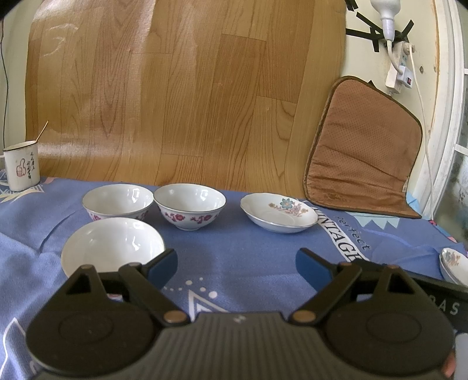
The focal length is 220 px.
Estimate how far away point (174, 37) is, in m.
0.317
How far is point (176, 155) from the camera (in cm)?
41.8
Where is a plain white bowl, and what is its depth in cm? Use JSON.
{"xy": [113, 247], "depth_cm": 17.1}
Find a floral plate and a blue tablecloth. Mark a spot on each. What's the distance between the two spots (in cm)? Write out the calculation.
Floral plate: at (278, 213), depth ≈ 34.0 cm
Blue tablecloth: at (234, 254), depth ≈ 23.0 cm
Difference in the image plane ≈ 7.6 cm
Depth difference = 34.0 - 23.0 = 11.0 cm
Total distance = sqrt(difference in the image plane^2 + depth difference^2) = sqrt(7.6^2 + 11.0^2) = 13.4 cm
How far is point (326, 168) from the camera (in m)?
0.458
